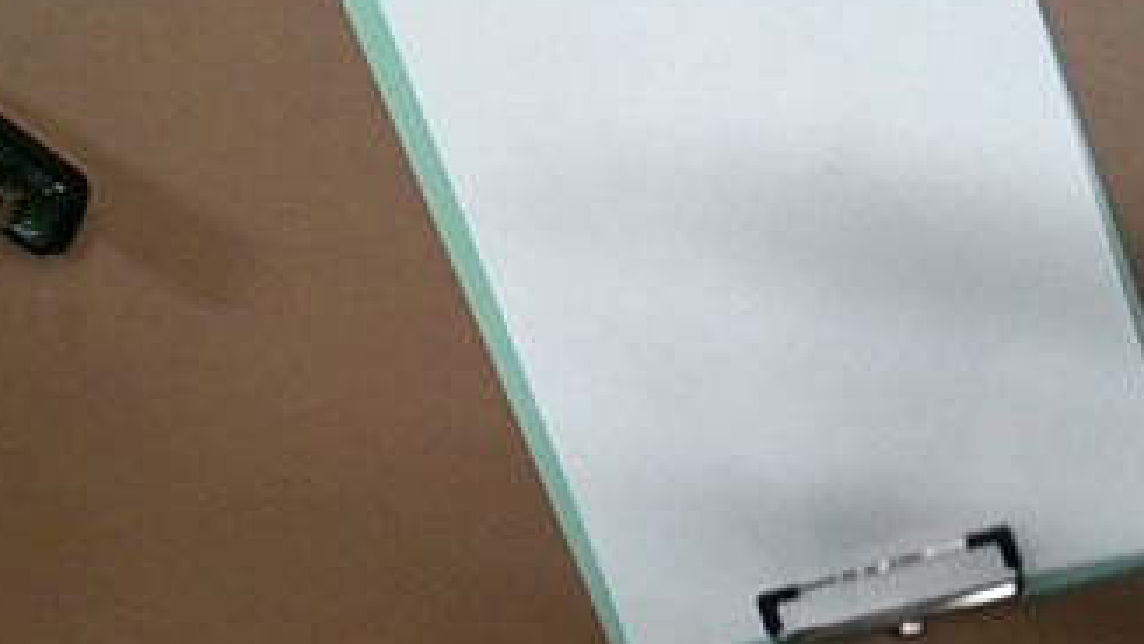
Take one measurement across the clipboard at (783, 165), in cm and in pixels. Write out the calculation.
Actual size ≈ 21.9 cm
Edge pixels: (461, 273), (1061, 72)
Size in pixels = √((1061 − 461)² + (273 − 72)²) = 633 px
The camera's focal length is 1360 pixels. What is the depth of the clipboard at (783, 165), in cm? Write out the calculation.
Distance from the camera = focal length × actual size ÷ size in pixels = 1360 × 21.9 ÷ 633 = 47.1 cm
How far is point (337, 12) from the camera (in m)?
0.489
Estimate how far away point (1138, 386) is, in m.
0.437
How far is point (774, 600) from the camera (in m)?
0.494
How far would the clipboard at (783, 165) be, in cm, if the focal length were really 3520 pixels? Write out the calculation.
Distance from the camera = focal length × actual size ÷ size in pixels = 3520 × 21.9 ÷ 633 = 121.8 cm
